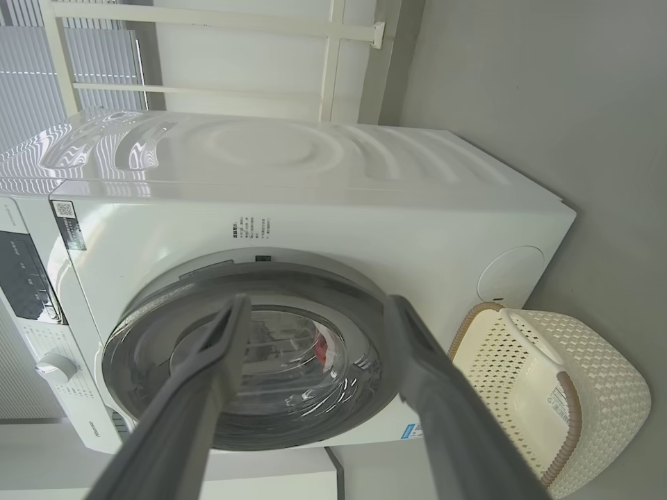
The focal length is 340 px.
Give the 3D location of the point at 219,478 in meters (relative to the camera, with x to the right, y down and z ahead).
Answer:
(-0.618, 1.241, 1.701)

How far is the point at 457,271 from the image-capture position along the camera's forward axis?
52.6 centimetres

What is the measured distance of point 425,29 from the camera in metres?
1.035

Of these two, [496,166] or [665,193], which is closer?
[665,193]

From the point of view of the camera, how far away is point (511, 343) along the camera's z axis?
0.592 meters

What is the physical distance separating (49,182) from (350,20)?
3.813 ft

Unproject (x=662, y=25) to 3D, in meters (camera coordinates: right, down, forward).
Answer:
(0.396, -0.271, 0.434)

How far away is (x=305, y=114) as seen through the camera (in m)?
1.360

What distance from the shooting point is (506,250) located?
521mm

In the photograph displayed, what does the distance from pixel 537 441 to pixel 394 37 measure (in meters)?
1.102

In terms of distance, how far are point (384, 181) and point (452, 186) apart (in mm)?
105

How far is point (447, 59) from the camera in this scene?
0.922 metres

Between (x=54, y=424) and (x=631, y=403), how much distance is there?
8.407 ft

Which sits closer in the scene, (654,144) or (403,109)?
(654,144)

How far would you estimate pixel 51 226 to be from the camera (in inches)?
14.81

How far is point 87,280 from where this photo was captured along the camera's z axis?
42.1cm

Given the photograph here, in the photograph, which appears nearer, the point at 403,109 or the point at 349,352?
the point at 349,352

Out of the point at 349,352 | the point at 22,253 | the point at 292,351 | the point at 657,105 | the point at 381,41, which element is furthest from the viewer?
the point at 381,41

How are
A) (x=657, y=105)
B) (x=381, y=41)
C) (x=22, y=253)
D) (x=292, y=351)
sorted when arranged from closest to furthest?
(x=22, y=253) < (x=657, y=105) < (x=292, y=351) < (x=381, y=41)

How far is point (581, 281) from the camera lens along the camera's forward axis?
0.533 m

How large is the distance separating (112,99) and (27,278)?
1.111 m

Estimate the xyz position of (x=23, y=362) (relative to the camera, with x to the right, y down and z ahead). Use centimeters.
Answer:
(-167.3, 60.4, 162.8)

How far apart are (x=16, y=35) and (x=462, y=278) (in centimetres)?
161.4
